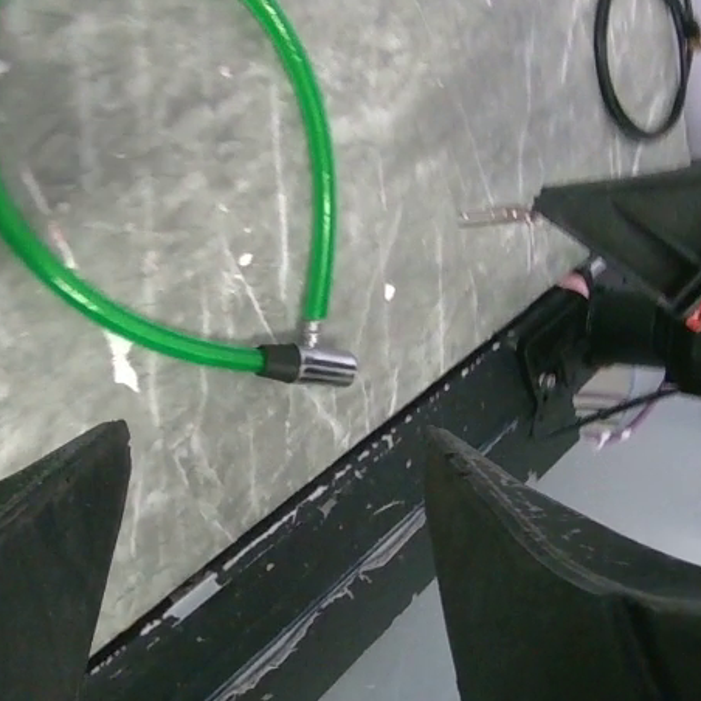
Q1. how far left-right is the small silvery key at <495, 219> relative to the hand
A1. Close to 14.2 centimeters to the right.

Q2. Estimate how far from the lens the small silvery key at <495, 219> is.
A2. Looks like 47.6 centimeters.

